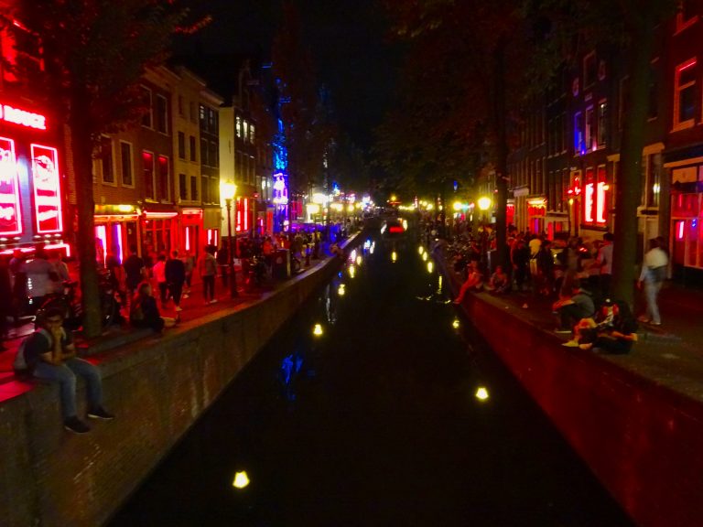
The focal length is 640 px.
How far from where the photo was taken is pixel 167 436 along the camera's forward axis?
32.2 feet

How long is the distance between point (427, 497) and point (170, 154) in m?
24.4

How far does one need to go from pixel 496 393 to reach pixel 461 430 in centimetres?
220

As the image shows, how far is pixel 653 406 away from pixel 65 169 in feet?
50.9

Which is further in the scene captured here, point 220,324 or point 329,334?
point 329,334

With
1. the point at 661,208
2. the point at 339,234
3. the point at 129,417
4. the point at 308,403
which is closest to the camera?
the point at 129,417

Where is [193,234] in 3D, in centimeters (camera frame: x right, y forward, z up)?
(-833, 3359, 152)

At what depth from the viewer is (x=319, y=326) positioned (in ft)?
68.2

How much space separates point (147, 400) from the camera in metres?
8.95

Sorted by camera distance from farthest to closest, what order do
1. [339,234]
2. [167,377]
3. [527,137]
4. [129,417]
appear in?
[339,234] → [527,137] → [167,377] → [129,417]

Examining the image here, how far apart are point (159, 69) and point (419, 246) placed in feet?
108

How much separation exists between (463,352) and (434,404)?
439 centimetres

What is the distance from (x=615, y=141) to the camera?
2467cm

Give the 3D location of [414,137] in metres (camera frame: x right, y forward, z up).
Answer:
(3.20, 32.53, 6.43)

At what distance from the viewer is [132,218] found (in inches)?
947

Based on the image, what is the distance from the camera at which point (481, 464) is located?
32.1ft

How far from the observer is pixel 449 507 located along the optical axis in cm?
844

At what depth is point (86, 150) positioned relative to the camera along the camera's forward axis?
32.2 ft

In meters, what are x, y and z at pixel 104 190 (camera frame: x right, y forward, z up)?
(-8.57, 22.11, 2.53)

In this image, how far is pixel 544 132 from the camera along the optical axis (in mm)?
38094

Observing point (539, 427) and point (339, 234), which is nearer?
point (539, 427)

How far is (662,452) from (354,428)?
5.91 metres

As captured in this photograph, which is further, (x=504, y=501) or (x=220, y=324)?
(x=220, y=324)
